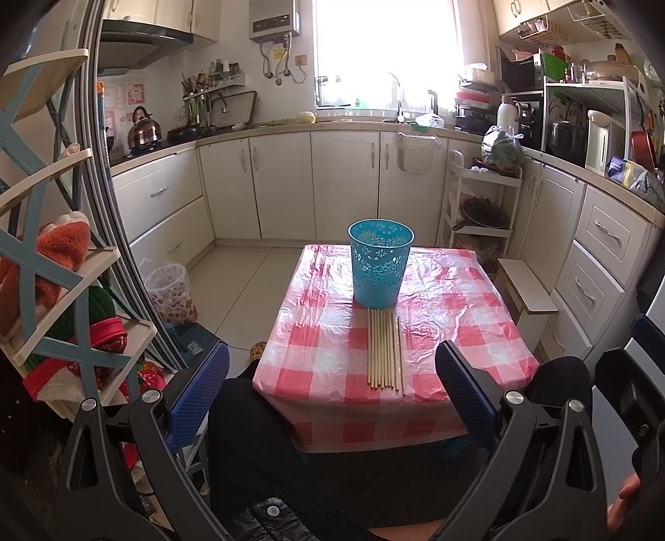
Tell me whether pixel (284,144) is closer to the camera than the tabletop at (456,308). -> No.
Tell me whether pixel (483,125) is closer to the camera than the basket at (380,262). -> No.
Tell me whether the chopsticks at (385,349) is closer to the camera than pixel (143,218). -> Yes.
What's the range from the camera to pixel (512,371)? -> 37.3 centimeters.
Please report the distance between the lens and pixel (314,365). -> 44.4 centimeters.
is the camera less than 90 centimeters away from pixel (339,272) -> Yes.
